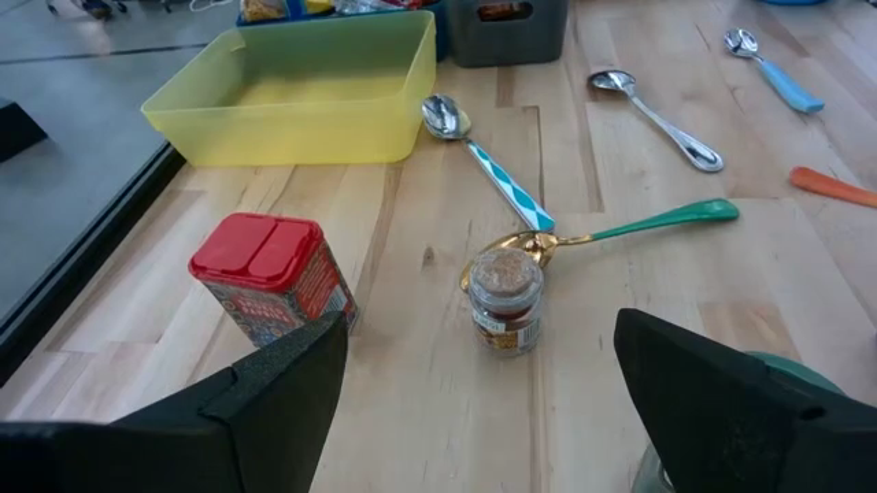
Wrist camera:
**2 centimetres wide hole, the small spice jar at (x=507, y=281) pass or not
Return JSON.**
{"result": false}

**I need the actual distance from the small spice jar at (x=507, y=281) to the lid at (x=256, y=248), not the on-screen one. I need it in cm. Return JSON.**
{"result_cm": 13.2}

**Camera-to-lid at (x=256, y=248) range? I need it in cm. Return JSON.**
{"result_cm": 23.2}

